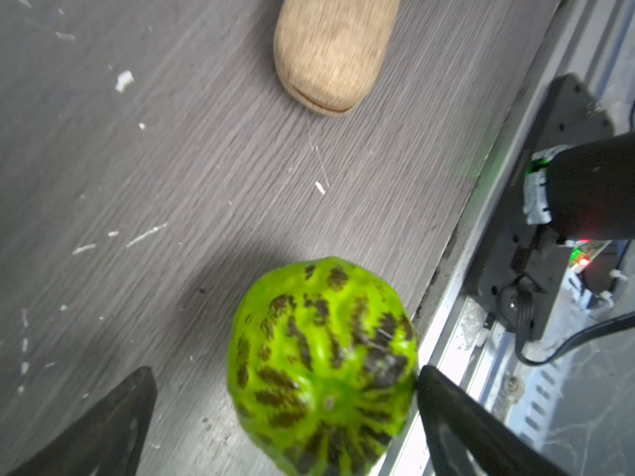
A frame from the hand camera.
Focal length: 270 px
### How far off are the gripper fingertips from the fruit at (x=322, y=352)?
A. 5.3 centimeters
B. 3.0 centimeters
B. 3.0 centimeters

